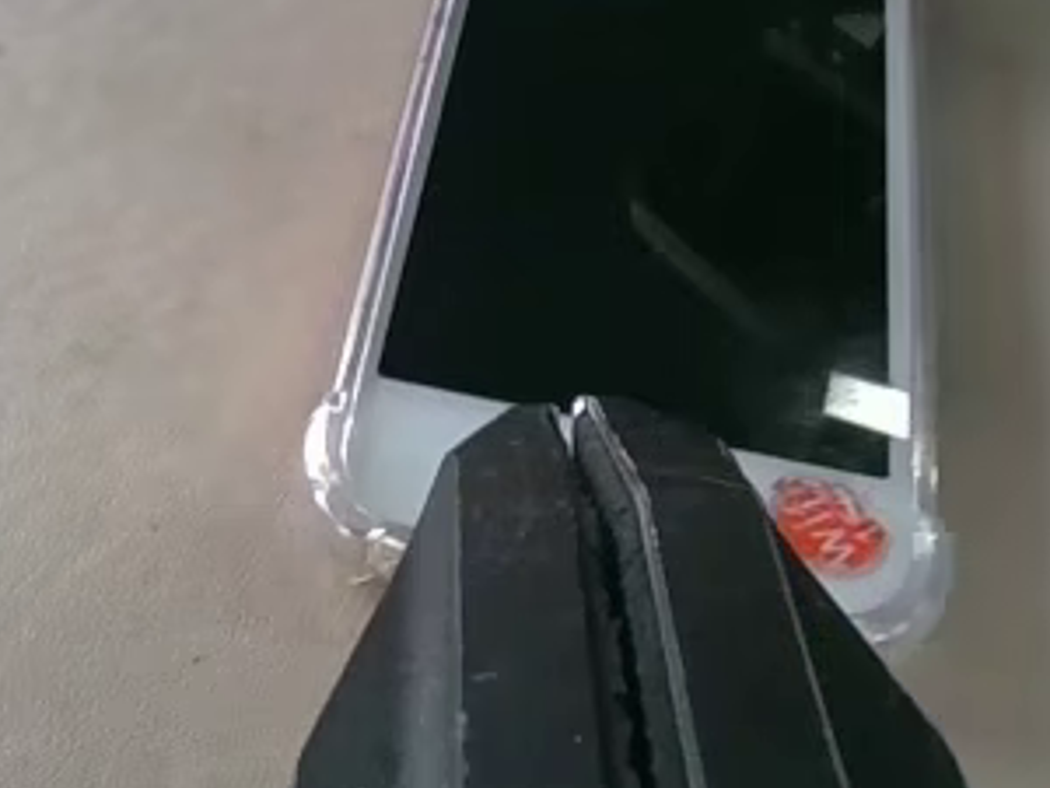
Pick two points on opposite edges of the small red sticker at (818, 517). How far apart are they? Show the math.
Physical span ≈ 1.2 cm
Opposite edges: (782, 481), (871, 570)
Span in pixels = √((871 − 782)² + (570 − 481)²) = 126 px
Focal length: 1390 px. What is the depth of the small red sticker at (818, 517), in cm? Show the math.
Distance = focal length × physical span ÷ span in pixels = 1390 × 1.2 ÷ 126 = 13.2 cm
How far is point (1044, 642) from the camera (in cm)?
13.3
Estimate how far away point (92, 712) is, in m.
0.123
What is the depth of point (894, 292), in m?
0.146
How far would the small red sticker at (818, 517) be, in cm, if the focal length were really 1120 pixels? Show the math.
Distance = focal length × physical span ÷ span in pixels = 1120 × 1.2 ÷ 126 = 10.7 cm
